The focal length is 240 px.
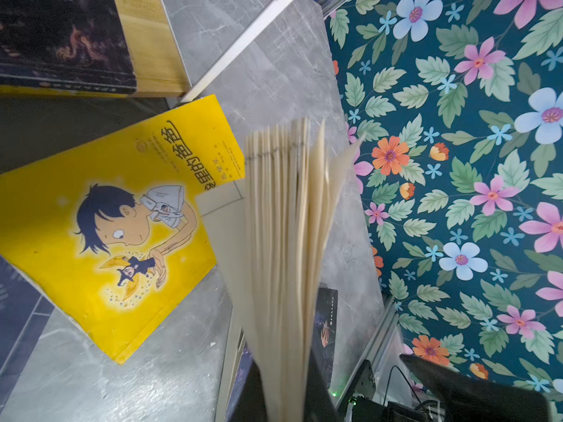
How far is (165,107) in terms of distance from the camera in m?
0.25

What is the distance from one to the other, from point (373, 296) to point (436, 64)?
493 mm

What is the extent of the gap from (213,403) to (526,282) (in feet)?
2.03

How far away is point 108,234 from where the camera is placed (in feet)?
0.59

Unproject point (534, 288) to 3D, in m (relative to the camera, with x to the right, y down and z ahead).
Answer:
(0.512, 0.147, 0.464)

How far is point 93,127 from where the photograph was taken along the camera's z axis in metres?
0.20

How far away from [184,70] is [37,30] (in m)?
0.11

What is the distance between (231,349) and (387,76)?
0.59m

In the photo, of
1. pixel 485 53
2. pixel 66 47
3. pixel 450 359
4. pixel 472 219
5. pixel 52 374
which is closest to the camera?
pixel 66 47

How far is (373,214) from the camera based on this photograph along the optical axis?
25.32 inches

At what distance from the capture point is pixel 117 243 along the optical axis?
0.18 m

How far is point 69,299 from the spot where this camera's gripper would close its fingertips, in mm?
157

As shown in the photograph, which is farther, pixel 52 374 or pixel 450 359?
pixel 450 359

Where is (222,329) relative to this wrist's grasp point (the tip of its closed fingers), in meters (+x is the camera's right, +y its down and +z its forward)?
(-0.067, 0.073, 0.174)

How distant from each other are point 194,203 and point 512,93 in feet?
1.87

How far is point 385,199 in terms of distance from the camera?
613 millimetres

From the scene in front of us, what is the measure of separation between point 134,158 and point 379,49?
570 millimetres

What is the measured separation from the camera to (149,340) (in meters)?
0.21

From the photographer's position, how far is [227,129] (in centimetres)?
27.7

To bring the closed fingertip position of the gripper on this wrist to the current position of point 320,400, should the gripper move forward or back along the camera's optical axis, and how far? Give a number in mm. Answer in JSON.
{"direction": "back", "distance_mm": 33}

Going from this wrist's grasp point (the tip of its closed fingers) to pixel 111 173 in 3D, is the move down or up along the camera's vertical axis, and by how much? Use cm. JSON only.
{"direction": "up", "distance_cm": 7.9}

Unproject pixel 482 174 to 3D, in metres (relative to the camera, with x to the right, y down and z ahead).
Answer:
(0.413, -0.070, 0.476)

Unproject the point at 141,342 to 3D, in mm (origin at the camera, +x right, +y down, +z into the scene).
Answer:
(-114, 101, 195)

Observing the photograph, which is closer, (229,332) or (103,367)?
(103,367)

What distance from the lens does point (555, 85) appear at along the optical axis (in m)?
0.39

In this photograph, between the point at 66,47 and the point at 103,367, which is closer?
the point at 66,47

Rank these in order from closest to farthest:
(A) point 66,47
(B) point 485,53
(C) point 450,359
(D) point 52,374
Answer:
(A) point 66,47 < (D) point 52,374 < (B) point 485,53 < (C) point 450,359
